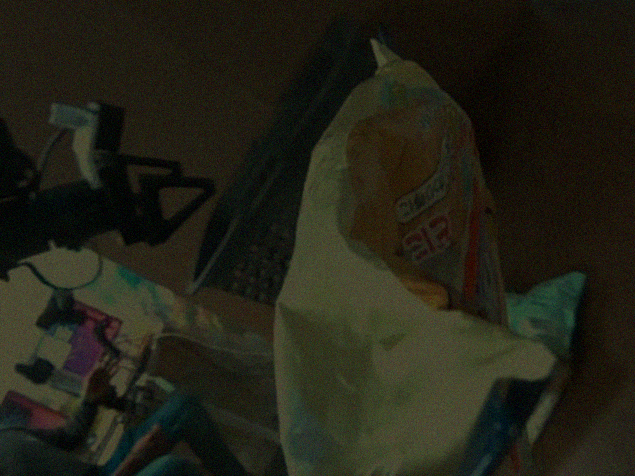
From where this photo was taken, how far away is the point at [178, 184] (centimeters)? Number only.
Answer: 53.8
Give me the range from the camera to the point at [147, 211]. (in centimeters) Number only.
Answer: 52.3
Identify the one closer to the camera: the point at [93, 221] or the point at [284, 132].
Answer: point at [93, 221]
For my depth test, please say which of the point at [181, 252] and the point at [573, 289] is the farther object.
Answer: point at [181, 252]
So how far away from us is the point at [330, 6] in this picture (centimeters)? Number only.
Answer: 94.4
